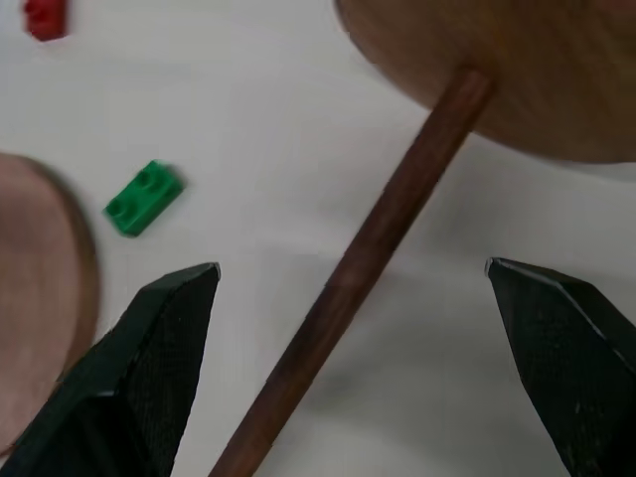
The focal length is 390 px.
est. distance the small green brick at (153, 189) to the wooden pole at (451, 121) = 124 millimetres
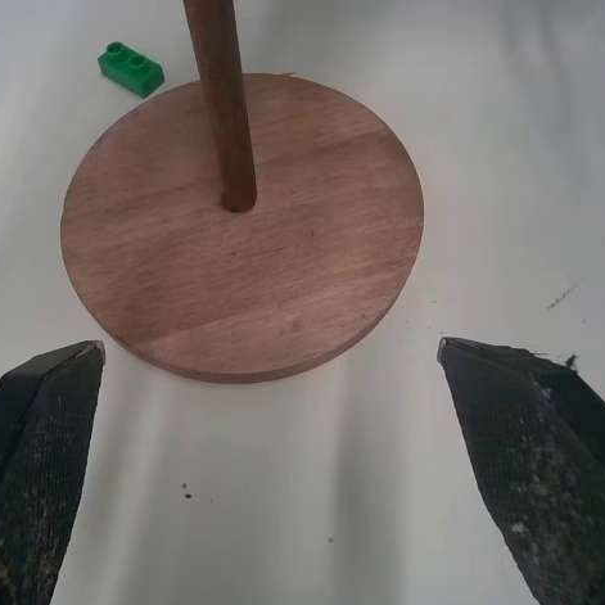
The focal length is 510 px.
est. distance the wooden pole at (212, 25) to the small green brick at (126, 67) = 133 millimetres
